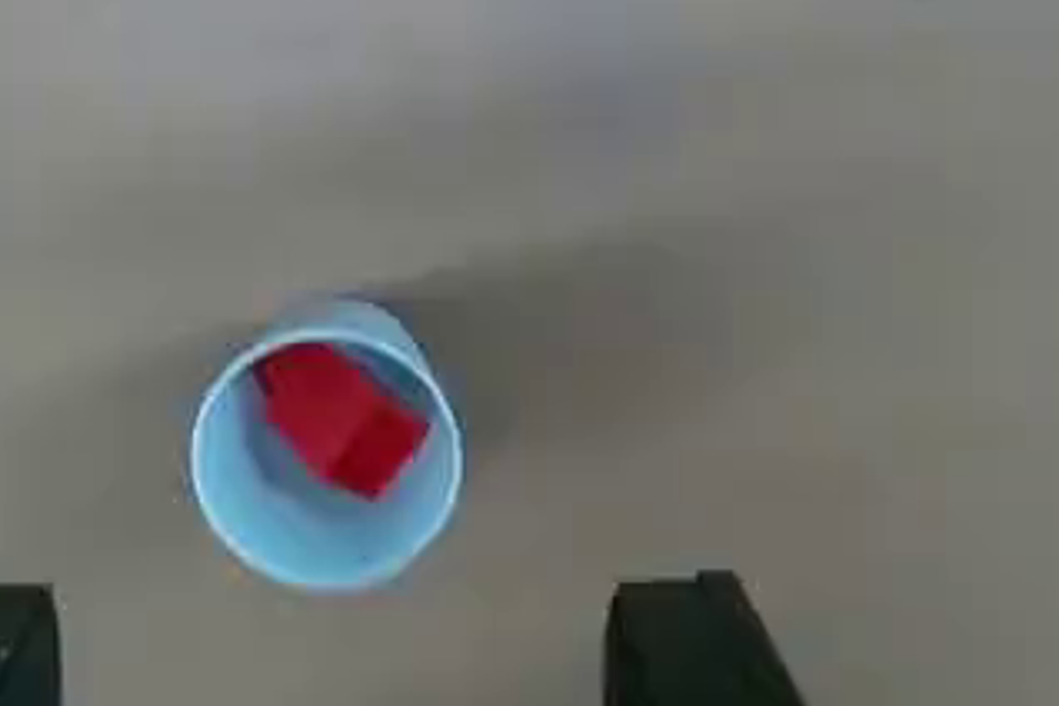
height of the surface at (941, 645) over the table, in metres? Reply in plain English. Relative to the table, the height of the surface at (941, 645) is 0.000 metres.
